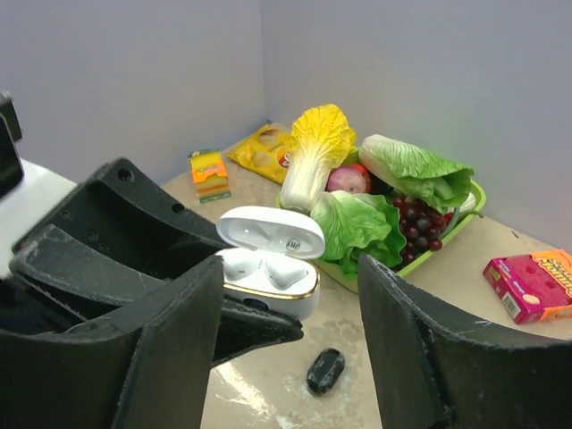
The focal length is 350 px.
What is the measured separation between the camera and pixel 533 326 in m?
0.545

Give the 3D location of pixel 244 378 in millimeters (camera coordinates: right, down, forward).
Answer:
(-69, 225, 496)

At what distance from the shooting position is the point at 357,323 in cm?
55.0

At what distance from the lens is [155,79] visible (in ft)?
2.349

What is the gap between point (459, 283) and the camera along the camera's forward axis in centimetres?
60.6

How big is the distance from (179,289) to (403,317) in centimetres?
6.2

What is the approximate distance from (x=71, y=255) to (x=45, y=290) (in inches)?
0.65

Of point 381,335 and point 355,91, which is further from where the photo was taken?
point 355,91

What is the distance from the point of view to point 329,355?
493mm

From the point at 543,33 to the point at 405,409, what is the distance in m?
0.626

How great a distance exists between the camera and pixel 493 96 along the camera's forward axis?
1.954 feet

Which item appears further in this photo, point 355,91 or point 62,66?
point 355,91

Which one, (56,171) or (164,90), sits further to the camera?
(164,90)

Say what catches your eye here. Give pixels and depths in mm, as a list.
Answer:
- case [269, 269]: 156 mm

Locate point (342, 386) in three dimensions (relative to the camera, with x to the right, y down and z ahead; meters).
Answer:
(0.069, 0.232, 0.487)

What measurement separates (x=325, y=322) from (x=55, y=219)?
0.459 metres

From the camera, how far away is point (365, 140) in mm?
730

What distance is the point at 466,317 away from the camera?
0.264ft
